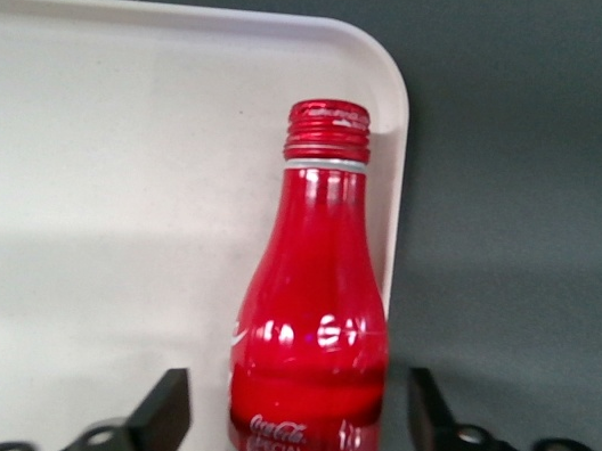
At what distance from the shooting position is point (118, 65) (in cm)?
18.0

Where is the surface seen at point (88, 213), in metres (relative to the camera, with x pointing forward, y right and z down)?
(0.182, -0.086, -0.005)

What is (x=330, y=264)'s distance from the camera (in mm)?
140

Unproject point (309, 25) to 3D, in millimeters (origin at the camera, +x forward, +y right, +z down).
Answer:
(172, 3, -78)

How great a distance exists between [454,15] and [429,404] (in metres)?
0.15

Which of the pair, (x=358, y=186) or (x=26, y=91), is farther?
(x=26, y=91)

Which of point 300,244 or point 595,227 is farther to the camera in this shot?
point 595,227

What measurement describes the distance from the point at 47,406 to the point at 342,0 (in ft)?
0.67

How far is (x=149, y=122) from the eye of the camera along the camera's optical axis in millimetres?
180

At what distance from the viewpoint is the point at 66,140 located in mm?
182

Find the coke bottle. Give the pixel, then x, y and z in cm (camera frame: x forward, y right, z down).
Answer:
[316,335], at (13.4, 0.5, 3.4)

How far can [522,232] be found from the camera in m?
0.17

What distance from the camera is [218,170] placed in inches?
7.04

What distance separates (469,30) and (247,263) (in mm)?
130

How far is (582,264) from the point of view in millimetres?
172

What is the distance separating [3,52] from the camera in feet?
0.60

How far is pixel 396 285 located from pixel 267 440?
77 millimetres
